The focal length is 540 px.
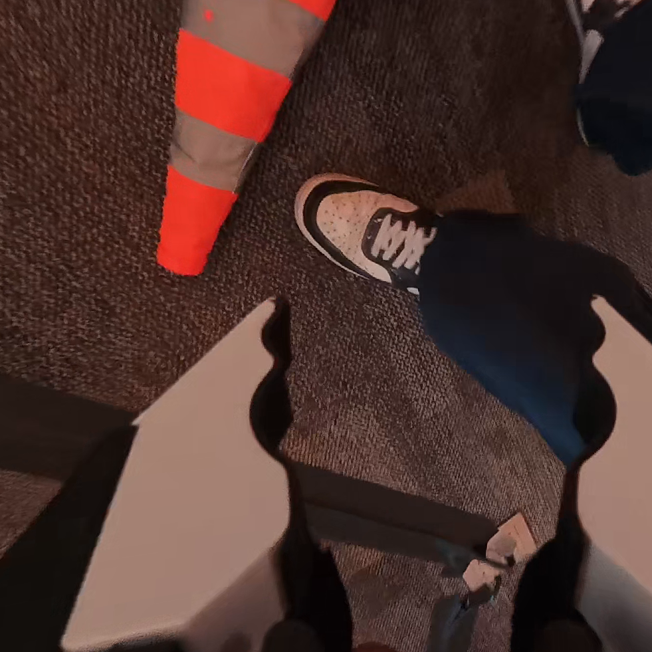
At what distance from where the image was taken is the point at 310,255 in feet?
2.248

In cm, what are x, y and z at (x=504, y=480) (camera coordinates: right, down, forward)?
(32.5, 27.6, 90.2)

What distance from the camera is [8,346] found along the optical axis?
65.3 cm

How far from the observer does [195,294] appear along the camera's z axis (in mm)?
674

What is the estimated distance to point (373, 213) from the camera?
629 mm

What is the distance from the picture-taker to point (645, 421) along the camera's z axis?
0.080 m

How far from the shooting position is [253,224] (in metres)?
0.658

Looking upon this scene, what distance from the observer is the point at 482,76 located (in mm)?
648

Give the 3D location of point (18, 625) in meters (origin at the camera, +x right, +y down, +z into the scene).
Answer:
(-0.033, 0.034, 0.068)

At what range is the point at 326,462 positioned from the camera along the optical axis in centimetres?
80.0

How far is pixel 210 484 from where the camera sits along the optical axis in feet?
0.271

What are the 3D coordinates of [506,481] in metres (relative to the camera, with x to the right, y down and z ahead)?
(0.328, 0.279, 0.903)
